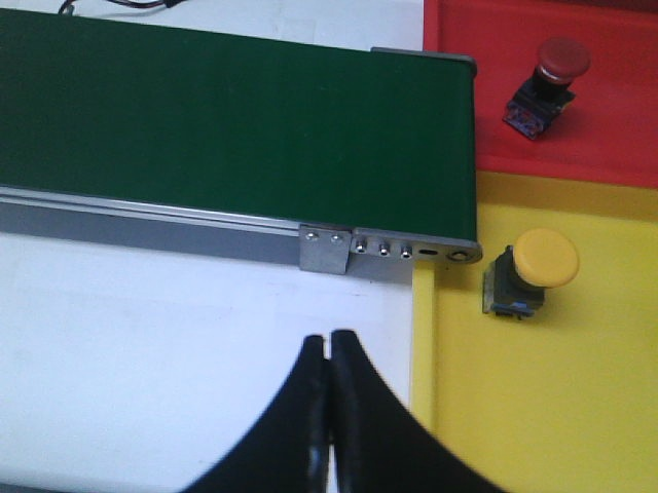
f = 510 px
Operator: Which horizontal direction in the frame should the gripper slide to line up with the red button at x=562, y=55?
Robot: right
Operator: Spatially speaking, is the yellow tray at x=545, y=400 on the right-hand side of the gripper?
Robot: yes
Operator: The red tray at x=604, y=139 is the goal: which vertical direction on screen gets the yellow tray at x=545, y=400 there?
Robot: up
